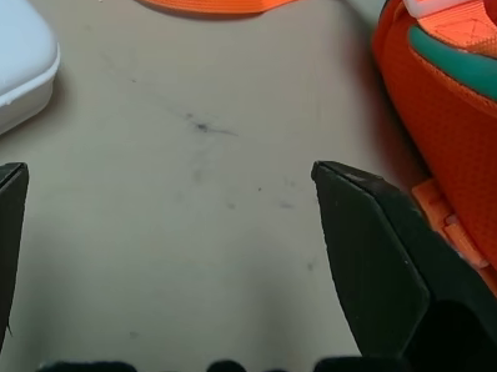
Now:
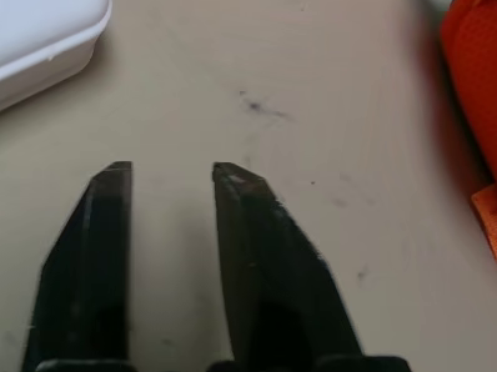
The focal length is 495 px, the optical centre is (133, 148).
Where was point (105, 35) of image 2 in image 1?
[61, 78]
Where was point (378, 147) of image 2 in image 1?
[320, 154]
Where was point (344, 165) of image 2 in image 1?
[288, 172]
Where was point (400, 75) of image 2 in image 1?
[338, 87]
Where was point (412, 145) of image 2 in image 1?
[353, 149]
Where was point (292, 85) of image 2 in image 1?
[236, 105]
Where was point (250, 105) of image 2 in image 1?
[197, 126]
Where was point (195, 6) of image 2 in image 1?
[142, 46]
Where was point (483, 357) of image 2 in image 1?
hidden
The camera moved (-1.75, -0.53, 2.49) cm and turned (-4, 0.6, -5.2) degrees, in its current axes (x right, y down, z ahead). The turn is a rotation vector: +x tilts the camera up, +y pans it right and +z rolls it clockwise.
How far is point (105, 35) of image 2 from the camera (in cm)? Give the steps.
In image 1: (61, 78)
Lens distortion: small
Corrected for the turn = (61, 78) rotated by (4, -0.6, 5.2) degrees = (63, 36)
Shift in x = 63 - 105 = -42 px
Pixels from centre = 63 - 133 = -70 px
Depth = (focal length * move right - pixels from centre * move ahead) / shift = (495 * (-1.75) - (-70) * 2.49) / (-42) = (-866.25 - (-174.3)) / (-42) = -691.95 / (-42) = 16.5 cm
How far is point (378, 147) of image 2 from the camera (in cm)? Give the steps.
In image 1: (320, 154)
Lens distortion: small
Corrected for the turn = (320, 154) rotated by (4, -0.6, 5.2) degrees = (314, 136)
Shift in x = 314 - 378 = -64 px
Pixels from centre = 314 - 133 = 181 px
Depth = (focal length * move right - pixels from centre * move ahead) / shift = (495 * (-1.75) - 181 * 2.49) / (-64) = (-866.25 - 450.69) / (-64) = -1316.94 / (-64) = 20.6 cm
